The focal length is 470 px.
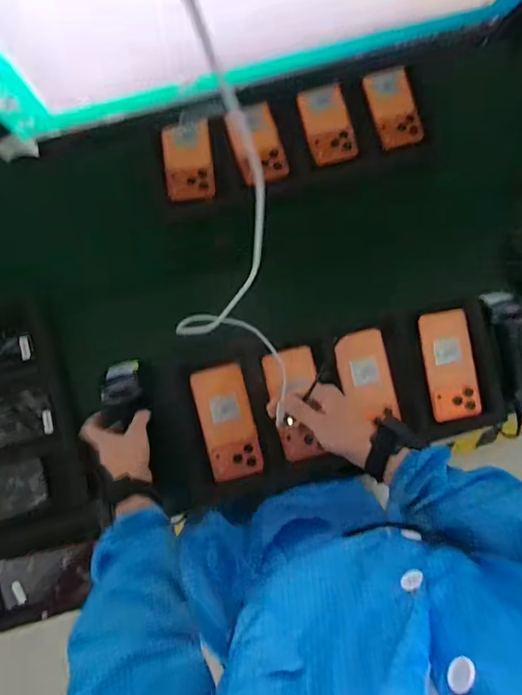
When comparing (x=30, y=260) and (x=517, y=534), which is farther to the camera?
(x=30, y=260)

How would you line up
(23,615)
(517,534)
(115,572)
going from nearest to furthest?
(517,534), (115,572), (23,615)

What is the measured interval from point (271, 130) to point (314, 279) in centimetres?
25.6

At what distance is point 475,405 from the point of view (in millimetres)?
714

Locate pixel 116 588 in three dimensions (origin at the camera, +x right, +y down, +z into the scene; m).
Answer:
(-0.142, 0.238, 0.467)

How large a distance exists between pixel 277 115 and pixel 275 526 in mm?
624

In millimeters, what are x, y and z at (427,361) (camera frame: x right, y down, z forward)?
(254, 22, 726)

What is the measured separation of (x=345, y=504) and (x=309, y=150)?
0.550 metres

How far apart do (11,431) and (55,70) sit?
60.8 cm

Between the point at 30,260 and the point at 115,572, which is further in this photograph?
the point at 30,260

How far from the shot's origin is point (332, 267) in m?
0.742

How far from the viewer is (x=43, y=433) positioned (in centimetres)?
72.1

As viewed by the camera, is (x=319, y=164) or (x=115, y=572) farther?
(x=319, y=164)

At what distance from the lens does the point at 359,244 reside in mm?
752

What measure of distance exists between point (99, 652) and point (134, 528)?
0.392 feet

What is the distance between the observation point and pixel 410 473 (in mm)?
500

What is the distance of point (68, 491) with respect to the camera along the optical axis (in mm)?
721

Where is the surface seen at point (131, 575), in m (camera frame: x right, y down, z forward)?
(-0.129, 0.227, 0.471)

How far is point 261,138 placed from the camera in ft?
2.521

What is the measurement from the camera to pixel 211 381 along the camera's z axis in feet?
2.300

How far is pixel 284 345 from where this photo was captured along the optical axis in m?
0.722

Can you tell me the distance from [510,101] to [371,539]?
71.9 centimetres

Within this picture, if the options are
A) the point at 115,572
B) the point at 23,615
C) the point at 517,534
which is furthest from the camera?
the point at 23,615
